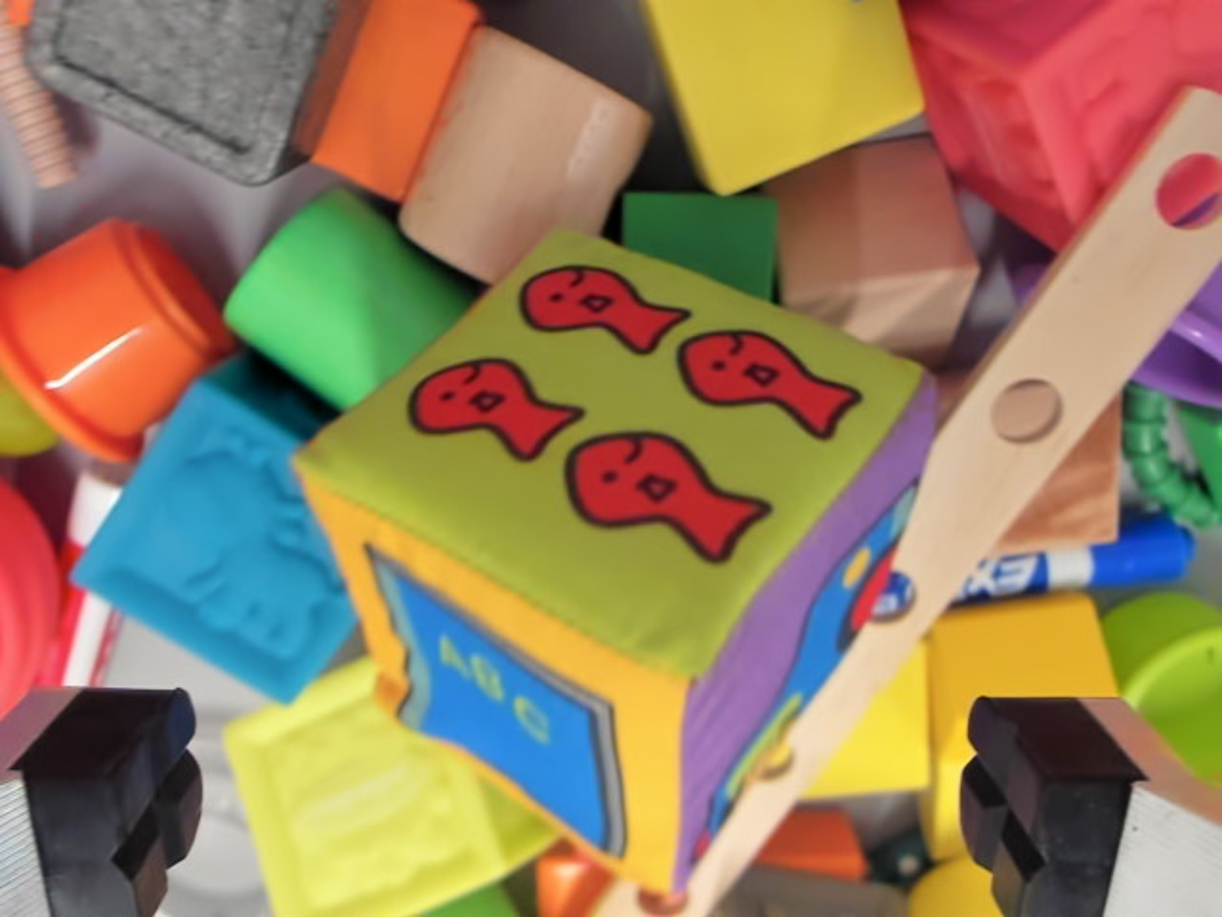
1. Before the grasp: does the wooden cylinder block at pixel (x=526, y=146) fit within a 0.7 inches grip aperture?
nope
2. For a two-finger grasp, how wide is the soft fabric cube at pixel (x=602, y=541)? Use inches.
roughly 3.7 inches
